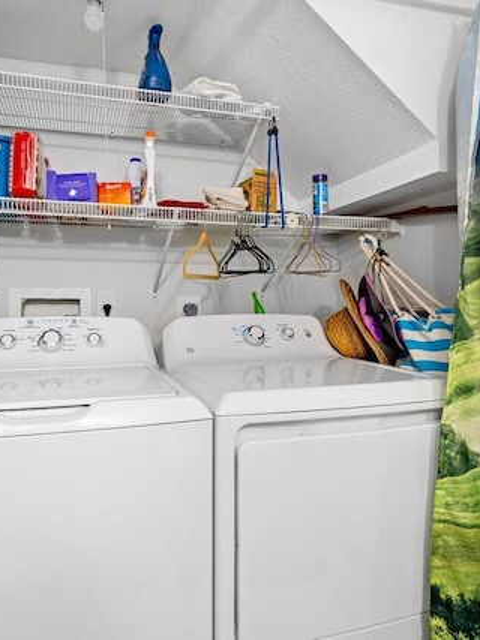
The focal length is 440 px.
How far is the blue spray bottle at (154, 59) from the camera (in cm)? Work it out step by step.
Opposite edges: (155, 24), (154, 103)
True span ≈ 27.3 cm
Span in the image = √((155 - 154)² + (103 - 24)²) = 79 px
Distance from the camera = focal length × true span / span in the image = 440 × 27.3 / 79 = 152.1 cm
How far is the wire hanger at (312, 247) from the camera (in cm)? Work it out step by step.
Opposite edges: (313, 215), (313, 275)
True span ≈ 27.7 cm
Span in the image = 275 - 215 = 60 px
Distance from the camera = focal length × true span / span in the image = 440 × 27.7 / 60 = 203.1 cm
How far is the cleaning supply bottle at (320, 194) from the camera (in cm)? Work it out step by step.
Opposite edges: (319, 173), (320, 215)
True span ≈ 15.7 cm
Span in the image = √((320 - 319)² + (215 - 173)²) = 42 px
Distance from the camera = focal length × true span / span in the image = 440 × 15.7 / 42 = 164.5 cm
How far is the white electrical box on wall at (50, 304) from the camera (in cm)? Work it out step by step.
Opposite edges: (8, 301), (92, 302)
True span ≈ 33.6 cm
Span in the image = √((92 - 8)² + (302 - 301)²) = 84 px
Distance from the camera = focal length × true span / span in the image = 440 × 33.6 / 84 = 176.0 cm
